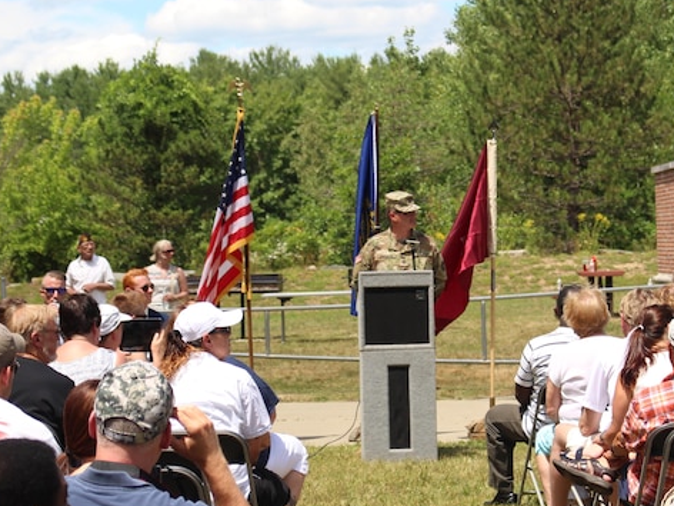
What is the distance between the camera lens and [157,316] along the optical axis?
37.0 ft

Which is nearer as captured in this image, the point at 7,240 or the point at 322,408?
the point at 322,408

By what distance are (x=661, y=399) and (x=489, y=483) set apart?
3.62 metres

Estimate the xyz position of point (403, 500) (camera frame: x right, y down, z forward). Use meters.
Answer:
(0.48, 1.81, 9.86)

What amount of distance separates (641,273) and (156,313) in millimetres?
18627

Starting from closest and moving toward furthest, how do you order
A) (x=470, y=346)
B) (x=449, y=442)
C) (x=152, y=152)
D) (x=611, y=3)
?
(x=449, y=442) < (x=470, y=346) < (x=611, y=3) < (x=152, y=152)

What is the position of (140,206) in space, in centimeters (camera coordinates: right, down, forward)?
(-690, -162, 4818)

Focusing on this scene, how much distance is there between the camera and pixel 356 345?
23.4 metres

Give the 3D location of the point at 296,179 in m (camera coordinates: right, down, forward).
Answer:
(-2.09, -3.78, 70.20)

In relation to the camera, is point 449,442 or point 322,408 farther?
point 322,408

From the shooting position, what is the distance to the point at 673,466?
6.45 m

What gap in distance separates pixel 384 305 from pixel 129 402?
796 cm

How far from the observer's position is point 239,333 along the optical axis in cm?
2499

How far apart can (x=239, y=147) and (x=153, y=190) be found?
36749 millimetres

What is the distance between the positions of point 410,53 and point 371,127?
189 feet

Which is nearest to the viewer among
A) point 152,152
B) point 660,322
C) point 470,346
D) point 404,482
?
point 660,322

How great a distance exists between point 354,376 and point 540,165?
69.2 ft

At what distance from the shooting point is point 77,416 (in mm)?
4344

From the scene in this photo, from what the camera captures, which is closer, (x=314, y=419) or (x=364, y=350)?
(x=364, y=350)

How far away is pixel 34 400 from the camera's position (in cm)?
671

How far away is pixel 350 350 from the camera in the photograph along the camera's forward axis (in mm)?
22542

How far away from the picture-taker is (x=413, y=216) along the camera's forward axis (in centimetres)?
1187

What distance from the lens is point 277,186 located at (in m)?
69.7
